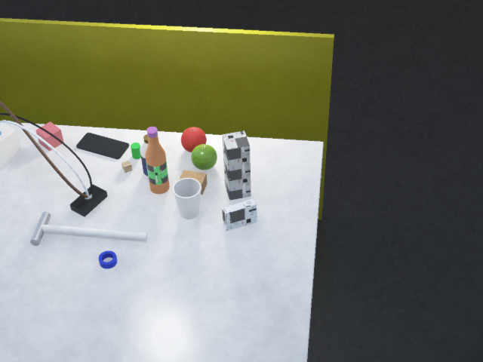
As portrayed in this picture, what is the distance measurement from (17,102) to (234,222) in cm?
119.1

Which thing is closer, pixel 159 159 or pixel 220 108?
pixel 159 159

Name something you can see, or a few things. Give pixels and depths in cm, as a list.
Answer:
- bottle [156, 164]: 232.8 cm

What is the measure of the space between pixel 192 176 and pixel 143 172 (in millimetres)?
163

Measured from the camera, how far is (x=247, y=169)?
231.6cm

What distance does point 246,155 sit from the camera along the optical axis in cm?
227.8

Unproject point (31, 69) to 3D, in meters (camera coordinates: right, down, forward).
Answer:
(-0.766, -0.406, 2.911)

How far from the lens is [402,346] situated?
9.307 ft

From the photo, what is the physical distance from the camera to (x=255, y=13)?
4391 millimetres

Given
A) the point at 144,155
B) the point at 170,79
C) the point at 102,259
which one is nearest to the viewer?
the point at 102,259

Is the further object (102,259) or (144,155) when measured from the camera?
(144,155)

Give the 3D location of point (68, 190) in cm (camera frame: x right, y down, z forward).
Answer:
(-52.9, 2.9, 243.7)

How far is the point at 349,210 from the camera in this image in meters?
3.317

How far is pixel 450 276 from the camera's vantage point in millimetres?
3056

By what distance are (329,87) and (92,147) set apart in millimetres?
852

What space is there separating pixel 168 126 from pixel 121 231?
829 mm

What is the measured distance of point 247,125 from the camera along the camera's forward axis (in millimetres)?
2972

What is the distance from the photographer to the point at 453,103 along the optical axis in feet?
12.445
